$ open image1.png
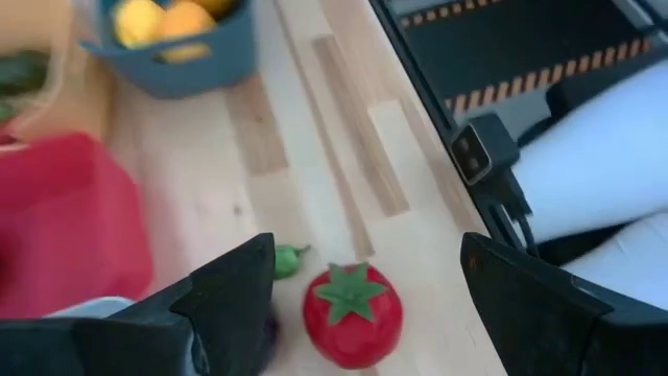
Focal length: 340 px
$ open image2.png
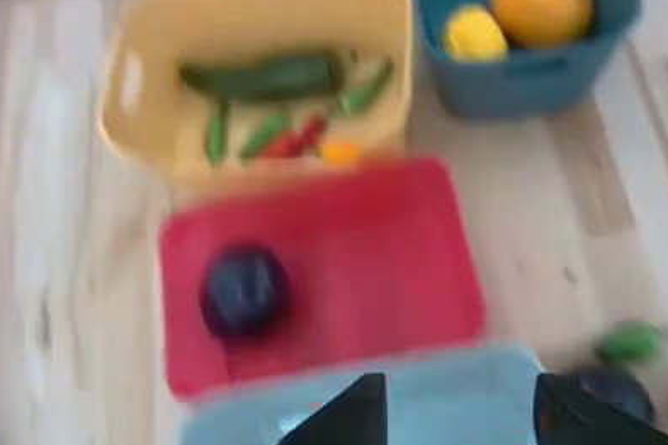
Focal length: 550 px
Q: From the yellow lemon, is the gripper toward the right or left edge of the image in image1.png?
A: right
